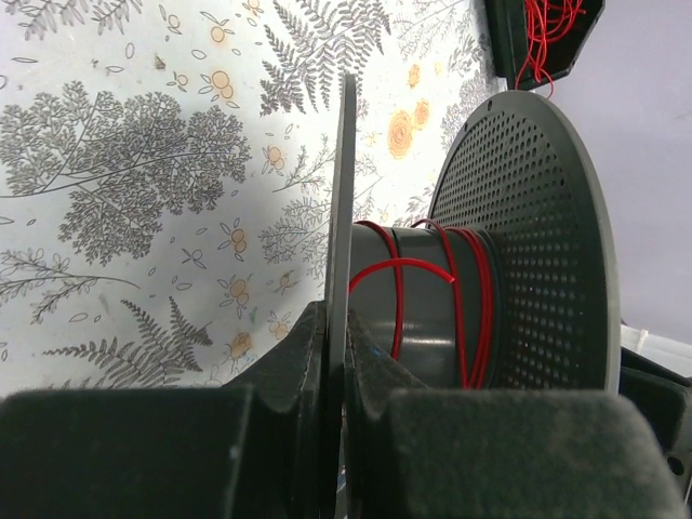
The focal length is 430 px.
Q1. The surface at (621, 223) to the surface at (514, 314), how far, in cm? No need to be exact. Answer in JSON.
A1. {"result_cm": 72}

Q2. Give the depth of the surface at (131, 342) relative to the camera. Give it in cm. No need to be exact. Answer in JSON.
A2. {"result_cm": 24}

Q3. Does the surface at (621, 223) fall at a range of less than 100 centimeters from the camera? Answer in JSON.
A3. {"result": true}

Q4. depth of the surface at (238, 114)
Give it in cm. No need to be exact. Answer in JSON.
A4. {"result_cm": 26}

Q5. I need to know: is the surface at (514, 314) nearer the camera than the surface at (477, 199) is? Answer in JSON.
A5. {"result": true}

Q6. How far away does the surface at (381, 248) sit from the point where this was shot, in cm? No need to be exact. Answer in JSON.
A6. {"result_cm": 17}

